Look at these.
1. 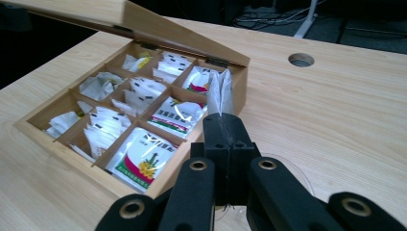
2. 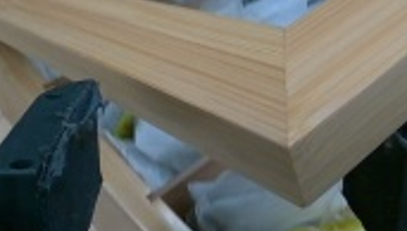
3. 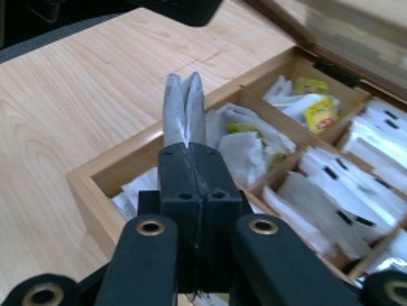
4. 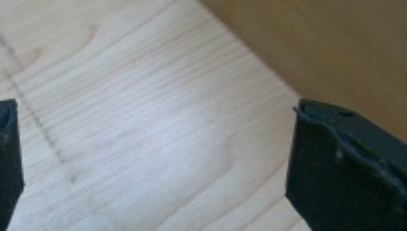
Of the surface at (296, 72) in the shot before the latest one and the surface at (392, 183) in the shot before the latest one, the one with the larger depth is the surface at (296, 72) in the shot before the latest one.
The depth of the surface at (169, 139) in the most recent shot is 19 cm.
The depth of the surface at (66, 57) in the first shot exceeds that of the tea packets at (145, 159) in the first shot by 30 cm.
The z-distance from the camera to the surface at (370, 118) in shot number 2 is 9 cm.
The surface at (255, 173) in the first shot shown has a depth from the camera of 7 cm.
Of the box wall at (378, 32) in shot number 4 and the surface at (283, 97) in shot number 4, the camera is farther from the surface at (283, 97) in shot number 4.
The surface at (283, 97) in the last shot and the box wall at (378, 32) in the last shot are 6 cm apart.
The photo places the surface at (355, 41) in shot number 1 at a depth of 159 cm.
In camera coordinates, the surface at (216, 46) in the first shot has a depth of 19 cm.
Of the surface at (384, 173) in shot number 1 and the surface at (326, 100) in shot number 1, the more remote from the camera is the surface at (326, 100) in shot number 1.
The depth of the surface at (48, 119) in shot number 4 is 19 cm.
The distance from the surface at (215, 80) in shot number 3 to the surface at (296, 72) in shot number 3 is 11 cm.
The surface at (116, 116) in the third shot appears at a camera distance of 34 cm.
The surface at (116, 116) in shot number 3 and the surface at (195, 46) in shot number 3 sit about 15 cm from each other.
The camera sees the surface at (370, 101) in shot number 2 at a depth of 9 cm.
